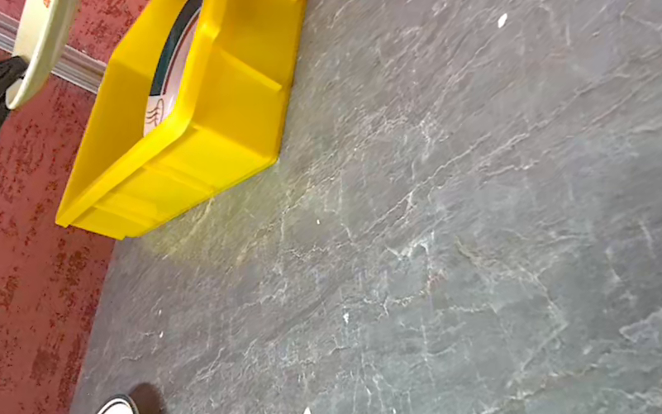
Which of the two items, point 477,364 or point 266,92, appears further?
point 266,92

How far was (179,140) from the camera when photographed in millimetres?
432

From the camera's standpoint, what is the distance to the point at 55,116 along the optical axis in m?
0.85

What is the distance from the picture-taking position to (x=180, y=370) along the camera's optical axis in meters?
0.49

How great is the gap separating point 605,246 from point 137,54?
0.66 m

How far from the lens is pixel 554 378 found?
22.1 cm

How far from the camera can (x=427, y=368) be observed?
0.27 meters

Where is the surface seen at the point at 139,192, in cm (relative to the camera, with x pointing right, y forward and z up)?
(-18.7, 54.1, 1.5)

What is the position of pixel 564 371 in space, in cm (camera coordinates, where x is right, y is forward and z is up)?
(9.0, 21.9, -5.9)

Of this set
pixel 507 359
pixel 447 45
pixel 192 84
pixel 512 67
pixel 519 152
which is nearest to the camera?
pixel 507 359

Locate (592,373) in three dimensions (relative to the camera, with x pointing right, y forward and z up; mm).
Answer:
(97, 210, -57)

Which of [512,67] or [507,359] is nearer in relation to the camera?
[507,359]

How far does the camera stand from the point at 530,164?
10.37 inches

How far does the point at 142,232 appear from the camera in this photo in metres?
0.68

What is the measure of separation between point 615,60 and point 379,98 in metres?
0.17

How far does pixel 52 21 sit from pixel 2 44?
1.629 ft

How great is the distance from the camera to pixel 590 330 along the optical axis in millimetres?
216

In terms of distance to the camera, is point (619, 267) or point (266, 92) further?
point (266, 92)

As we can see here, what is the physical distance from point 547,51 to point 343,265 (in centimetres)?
16.5

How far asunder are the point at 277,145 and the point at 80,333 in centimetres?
49.3

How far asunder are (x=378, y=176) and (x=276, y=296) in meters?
0.12

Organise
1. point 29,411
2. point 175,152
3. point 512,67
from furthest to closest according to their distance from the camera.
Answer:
point 29,411 > point 175,152 > point 512,67

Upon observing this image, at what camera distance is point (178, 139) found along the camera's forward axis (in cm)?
42.9
